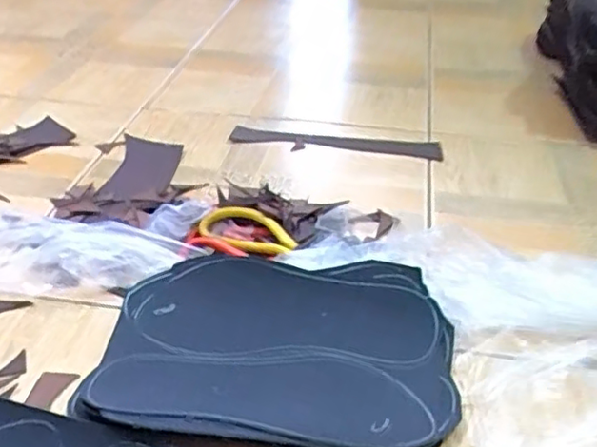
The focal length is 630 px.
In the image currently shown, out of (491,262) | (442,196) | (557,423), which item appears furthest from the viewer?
(442,196)

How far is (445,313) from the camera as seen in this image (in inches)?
20.61

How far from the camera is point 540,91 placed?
98.1cm

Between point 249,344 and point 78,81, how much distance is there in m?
0.663

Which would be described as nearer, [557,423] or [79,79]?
[557,423]

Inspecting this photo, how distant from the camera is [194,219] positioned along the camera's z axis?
617mm

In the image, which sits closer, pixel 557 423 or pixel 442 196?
pixel 557 423

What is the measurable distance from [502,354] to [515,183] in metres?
0.276

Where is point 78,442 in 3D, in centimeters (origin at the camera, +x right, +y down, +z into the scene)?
(-14.5, 14.5, 41.6)

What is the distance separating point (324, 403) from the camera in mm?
452

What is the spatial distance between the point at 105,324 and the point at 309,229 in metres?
0.210

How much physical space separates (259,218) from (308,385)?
202 mm

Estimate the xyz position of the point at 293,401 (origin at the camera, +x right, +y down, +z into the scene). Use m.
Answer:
(-0.003, 0.127, 0.451)

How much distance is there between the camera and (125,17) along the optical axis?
123.9cm

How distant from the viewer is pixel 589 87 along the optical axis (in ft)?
2.612

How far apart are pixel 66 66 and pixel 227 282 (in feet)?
2.218

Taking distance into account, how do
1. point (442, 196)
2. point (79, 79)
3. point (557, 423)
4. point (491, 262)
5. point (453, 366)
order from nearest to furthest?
point (557, 423)
point (453, 366)
point (491, 262)
point (442, 196)
point (79, 79)

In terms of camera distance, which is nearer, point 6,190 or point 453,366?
point 453,366

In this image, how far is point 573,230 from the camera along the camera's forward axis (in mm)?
648

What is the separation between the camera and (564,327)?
51.9 cm

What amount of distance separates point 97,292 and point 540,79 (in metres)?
0.772

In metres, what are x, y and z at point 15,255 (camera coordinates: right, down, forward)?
(-0.265, 0.030, 0.592)

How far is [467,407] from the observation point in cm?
47.1
